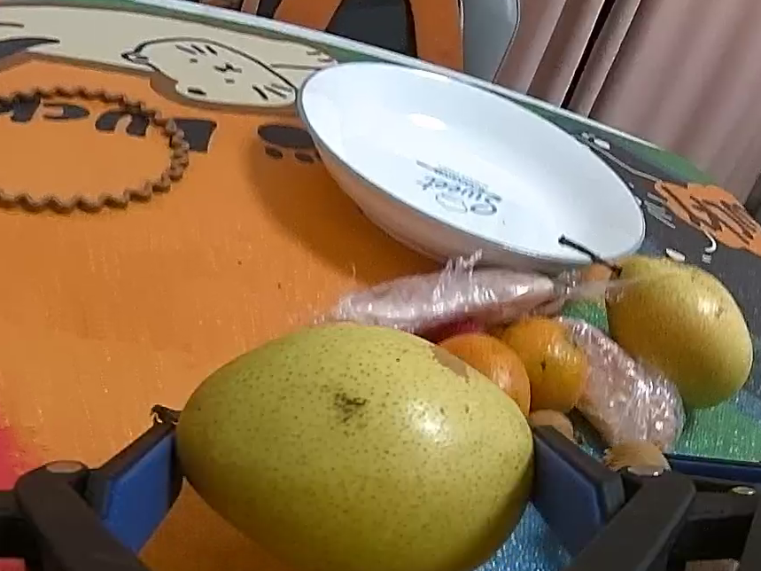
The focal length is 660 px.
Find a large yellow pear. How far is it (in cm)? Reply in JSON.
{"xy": [361, 453], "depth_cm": 11.7}
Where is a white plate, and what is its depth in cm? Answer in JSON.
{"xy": [450, 165], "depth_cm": 40.4}
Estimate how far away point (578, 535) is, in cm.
10.8
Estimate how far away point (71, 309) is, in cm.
22.7
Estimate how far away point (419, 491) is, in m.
0.12
